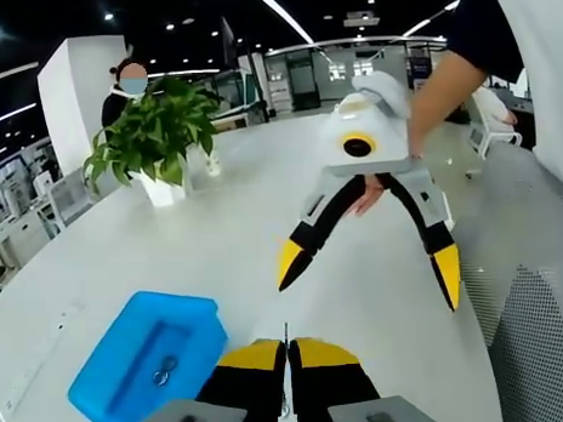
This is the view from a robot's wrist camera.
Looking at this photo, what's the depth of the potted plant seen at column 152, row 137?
~47.9 centimeters

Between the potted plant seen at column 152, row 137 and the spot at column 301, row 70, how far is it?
~566.9 centimeters

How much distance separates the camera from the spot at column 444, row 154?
~265.3 centimeters

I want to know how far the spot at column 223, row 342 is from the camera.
~23.9 centimeters

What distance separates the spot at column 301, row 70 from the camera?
~520.7 centimeters

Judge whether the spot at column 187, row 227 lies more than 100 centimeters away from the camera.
no

